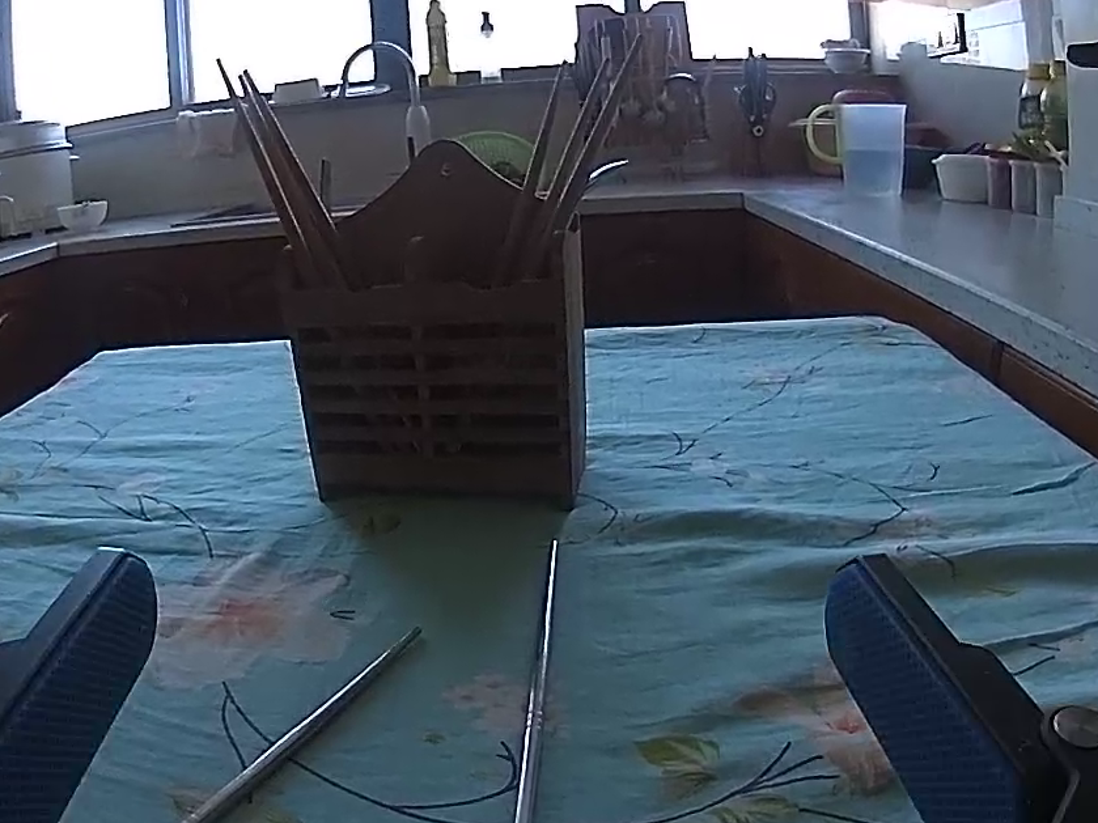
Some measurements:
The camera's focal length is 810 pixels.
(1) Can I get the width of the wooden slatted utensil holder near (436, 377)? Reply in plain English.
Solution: roughly 150 mm
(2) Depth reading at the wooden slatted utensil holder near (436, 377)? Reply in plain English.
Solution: Looks like 398 mm.
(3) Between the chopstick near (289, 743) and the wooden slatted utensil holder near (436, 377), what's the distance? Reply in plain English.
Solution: Around 203 mm.
